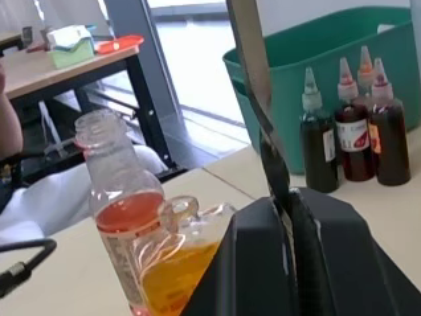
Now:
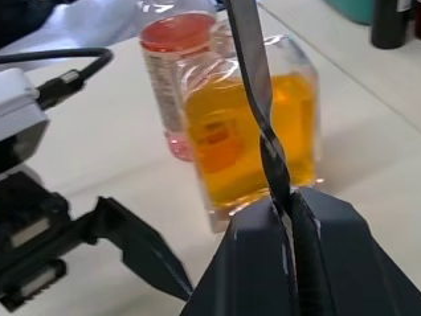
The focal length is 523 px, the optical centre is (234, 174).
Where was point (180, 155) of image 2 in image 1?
out of view
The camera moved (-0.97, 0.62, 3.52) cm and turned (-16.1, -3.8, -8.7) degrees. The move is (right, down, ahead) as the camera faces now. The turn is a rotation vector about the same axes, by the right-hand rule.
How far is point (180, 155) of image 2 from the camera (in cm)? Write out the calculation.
Same point in image 1: out of view, so can't triangulate
Depth ≈ 44.8 cm
